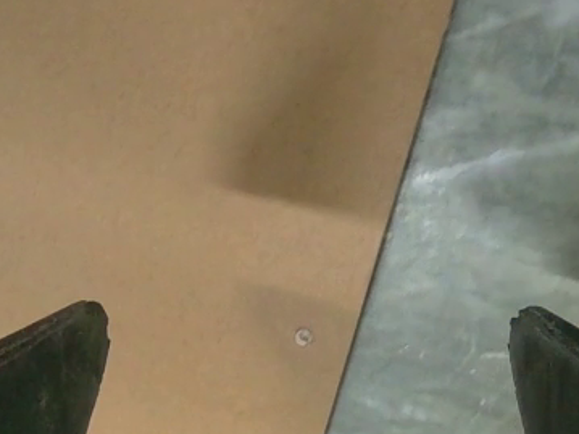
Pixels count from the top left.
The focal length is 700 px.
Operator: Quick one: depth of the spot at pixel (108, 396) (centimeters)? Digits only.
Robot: 24.3
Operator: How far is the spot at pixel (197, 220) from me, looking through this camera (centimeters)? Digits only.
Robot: 19.5
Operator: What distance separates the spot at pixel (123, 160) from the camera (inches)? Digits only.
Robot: 7.7
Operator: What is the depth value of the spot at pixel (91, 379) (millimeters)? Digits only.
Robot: 142
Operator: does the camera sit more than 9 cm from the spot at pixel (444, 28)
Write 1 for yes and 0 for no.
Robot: 1
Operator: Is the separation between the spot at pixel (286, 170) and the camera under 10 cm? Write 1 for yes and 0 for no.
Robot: 0
